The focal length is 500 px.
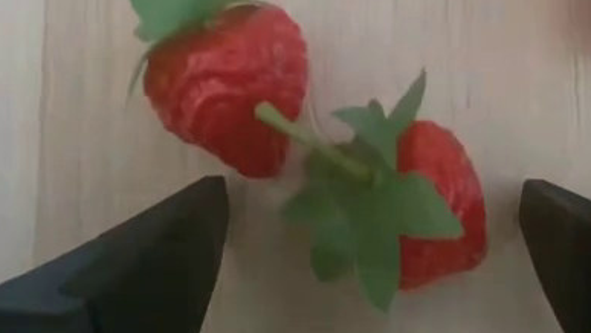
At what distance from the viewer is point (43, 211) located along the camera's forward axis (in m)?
0.12

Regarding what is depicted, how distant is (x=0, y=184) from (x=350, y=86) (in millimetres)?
83

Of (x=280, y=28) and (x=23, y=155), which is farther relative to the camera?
(x=23, y=155)

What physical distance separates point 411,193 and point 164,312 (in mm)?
43

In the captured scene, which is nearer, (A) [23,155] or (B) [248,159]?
(B) [248,159]

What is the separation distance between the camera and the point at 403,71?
0.11 m

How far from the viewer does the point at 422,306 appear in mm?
111

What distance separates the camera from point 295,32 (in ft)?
0.30

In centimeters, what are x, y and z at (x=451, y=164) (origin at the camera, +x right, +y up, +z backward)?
(2.7, 0.0, -8.5)

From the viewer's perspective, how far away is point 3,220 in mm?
118

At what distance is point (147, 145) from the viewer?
0.12 meters

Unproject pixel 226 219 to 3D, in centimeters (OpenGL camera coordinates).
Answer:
(-1.4, -1.1, -10.7)

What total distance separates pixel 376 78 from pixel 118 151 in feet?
0.20

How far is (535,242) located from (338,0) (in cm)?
6.9

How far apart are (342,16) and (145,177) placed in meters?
0.06

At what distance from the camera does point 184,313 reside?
0.09 meters

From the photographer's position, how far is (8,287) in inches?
2.54

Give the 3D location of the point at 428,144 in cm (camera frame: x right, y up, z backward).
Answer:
(2.4, 0.4, -8.6)

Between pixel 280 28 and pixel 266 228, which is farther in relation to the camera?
pixel 266 228

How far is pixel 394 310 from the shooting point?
0.365 ft

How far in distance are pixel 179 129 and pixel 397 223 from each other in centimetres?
4.2
